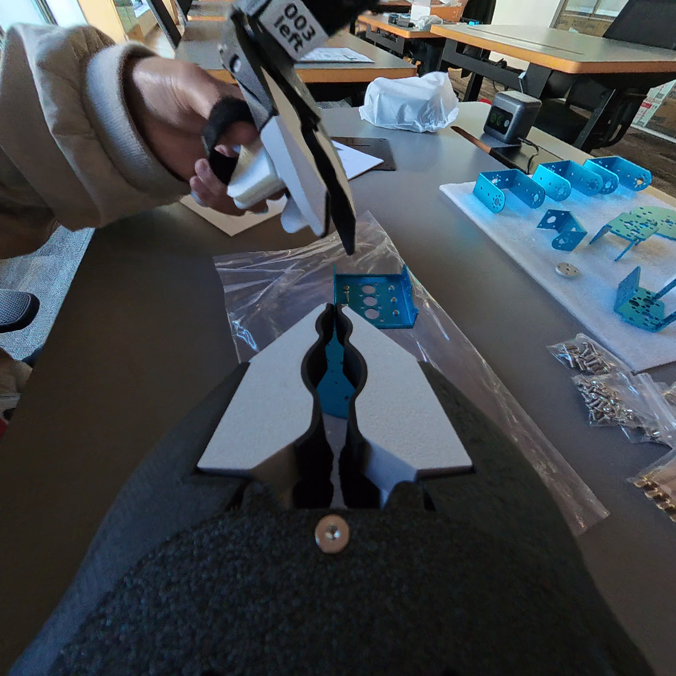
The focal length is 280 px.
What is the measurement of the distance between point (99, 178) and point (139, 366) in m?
0.163

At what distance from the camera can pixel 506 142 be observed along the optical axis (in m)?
0.514

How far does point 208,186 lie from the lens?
21.8 cm

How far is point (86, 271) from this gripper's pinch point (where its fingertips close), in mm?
276

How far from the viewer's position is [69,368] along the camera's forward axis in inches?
8.20

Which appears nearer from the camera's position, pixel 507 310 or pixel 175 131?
pixel 175 131

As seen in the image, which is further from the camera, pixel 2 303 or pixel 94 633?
pixel 2 303

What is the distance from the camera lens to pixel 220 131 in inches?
6.64

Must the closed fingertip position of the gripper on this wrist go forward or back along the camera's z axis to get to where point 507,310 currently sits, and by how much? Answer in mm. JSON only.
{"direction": "forward", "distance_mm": 106}

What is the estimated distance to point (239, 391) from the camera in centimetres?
8.4

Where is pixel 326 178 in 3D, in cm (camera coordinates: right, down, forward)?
(-0.8, -11.1, 19.8)

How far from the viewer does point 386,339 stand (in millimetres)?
107

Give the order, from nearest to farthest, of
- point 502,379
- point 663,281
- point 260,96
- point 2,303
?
point 260,96 → point 502,379 → point 663,281 → point 2,303

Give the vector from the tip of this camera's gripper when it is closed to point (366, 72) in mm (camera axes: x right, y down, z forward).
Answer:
(90, -818, 737)

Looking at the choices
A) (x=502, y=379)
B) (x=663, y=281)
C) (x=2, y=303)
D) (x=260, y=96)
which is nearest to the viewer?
(x=260, y=96)

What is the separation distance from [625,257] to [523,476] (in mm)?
380

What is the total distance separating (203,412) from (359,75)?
1178 mm

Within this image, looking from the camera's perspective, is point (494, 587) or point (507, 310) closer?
point (494, 587)

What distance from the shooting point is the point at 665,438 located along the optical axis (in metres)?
0.181

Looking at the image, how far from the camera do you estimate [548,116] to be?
61.47 inches

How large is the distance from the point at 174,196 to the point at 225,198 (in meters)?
0.082

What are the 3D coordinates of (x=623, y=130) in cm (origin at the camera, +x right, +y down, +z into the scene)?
(161.4, -117.4, 160.6)

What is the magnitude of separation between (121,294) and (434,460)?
0.974ft

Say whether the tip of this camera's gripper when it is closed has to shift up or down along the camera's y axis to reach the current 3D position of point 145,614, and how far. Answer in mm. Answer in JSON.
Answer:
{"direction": "down", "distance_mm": 55}

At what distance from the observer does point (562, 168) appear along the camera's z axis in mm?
404

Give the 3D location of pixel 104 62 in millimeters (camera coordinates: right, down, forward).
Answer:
(-165, -194, 200)

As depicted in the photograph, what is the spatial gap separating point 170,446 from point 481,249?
341 millimetres
